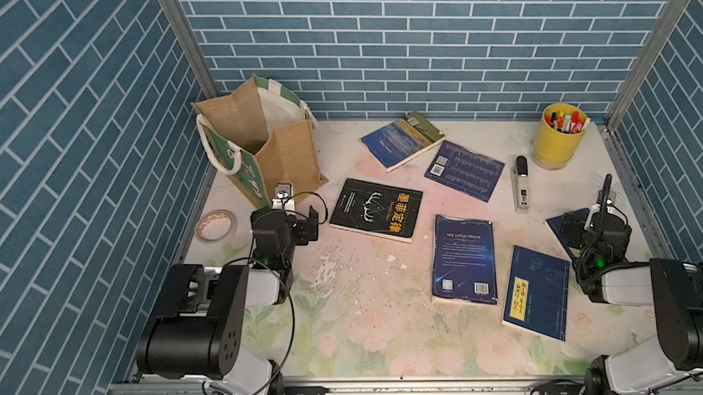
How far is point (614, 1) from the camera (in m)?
0.978
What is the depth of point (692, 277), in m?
0.533
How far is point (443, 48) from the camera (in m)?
1.072
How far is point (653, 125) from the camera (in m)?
1.076
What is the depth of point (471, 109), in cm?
124.9
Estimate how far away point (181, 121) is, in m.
1.031
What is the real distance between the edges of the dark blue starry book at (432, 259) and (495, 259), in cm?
14.7
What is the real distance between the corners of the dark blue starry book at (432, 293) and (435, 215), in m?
0.186
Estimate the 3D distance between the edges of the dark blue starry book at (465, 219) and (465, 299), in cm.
19.4
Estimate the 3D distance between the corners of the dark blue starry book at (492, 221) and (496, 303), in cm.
19.8
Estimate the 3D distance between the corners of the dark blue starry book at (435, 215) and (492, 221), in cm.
14.1
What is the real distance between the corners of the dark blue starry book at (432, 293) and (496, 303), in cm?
14.0
